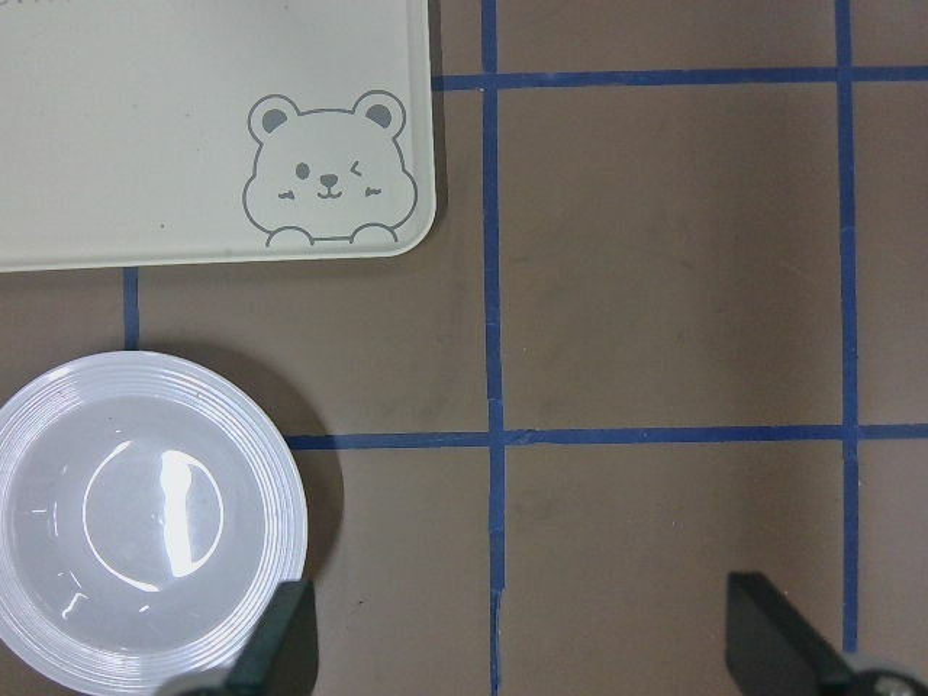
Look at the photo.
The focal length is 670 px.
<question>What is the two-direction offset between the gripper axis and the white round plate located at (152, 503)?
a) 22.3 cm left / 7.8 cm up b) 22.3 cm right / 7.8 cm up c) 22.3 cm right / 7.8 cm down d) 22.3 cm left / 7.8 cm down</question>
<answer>d</answer>
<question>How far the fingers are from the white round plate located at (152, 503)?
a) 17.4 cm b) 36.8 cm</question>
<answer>b</answer>
